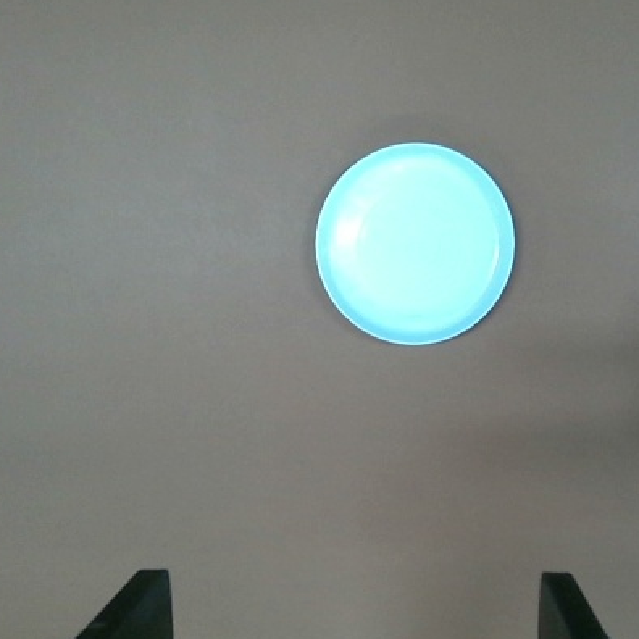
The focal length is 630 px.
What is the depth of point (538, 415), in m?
0.622
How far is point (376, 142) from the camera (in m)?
0.587
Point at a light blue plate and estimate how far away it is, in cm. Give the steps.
Position in the image: (415, 228)
Endpoints: (415, 144), (415, 344)
Size in pixels = 344 − 144 = 200 px
True size ≈ 18.6 cm
Depth = focal length × true size ÷ size in pixels = 630 × 18.6 ÷ 200 = 58.6 cm
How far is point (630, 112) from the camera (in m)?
0.574
